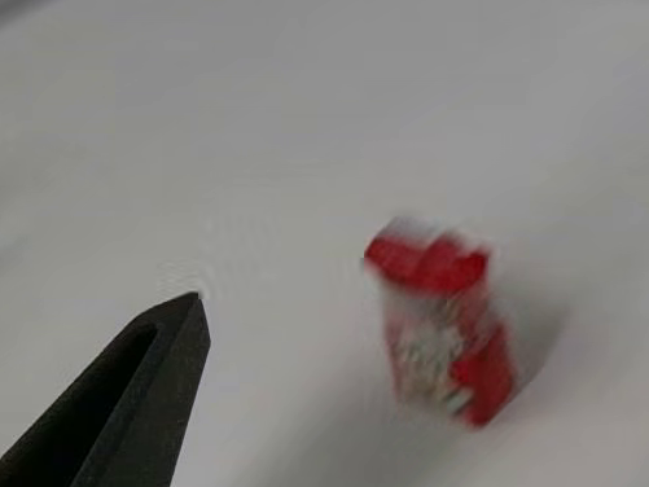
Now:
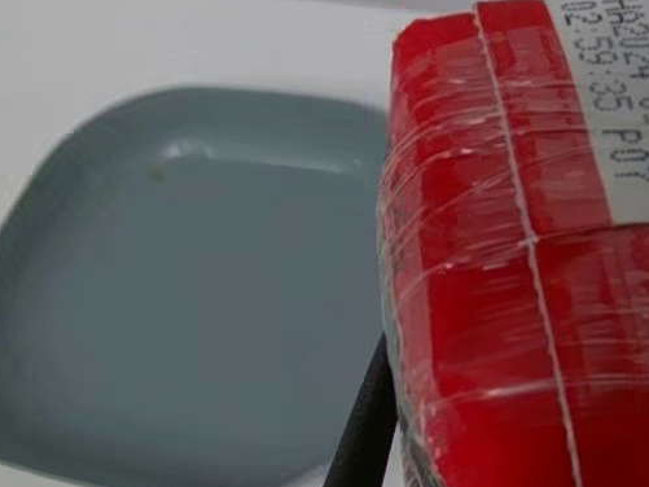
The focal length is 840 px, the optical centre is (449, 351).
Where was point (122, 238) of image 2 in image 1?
out of view
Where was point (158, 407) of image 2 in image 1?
out of view
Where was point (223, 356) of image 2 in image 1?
out of view
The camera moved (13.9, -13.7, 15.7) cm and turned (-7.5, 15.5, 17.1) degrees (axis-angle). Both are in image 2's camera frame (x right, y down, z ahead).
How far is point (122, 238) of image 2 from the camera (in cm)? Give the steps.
In image 1: out of view, so can't triangulate
Depth by eye ~ 29.4 cm
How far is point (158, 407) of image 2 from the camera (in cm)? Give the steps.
In image 1: out of view, so can't triangulate
Depth by eye ~ 25.8 cm
